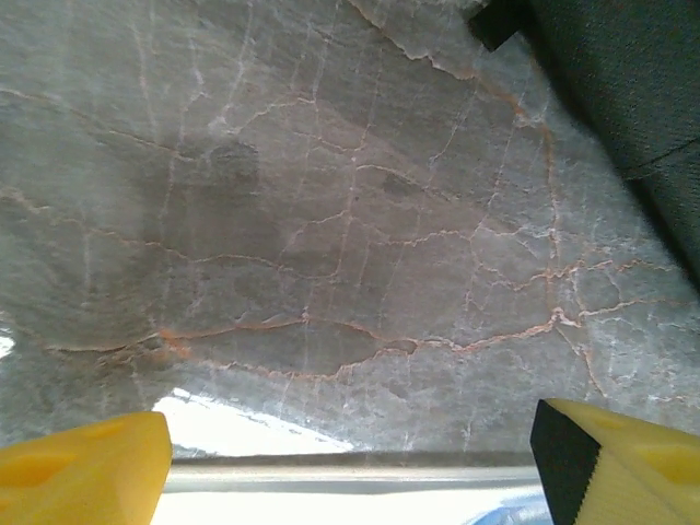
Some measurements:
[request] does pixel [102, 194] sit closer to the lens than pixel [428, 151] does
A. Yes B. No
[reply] A
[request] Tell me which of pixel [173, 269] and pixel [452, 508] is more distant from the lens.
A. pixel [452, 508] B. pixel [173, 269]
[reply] A
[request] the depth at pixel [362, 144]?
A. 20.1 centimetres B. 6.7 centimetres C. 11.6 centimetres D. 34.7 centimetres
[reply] C
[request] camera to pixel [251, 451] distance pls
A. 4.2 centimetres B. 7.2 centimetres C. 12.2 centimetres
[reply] C
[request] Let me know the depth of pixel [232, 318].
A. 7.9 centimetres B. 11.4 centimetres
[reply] B
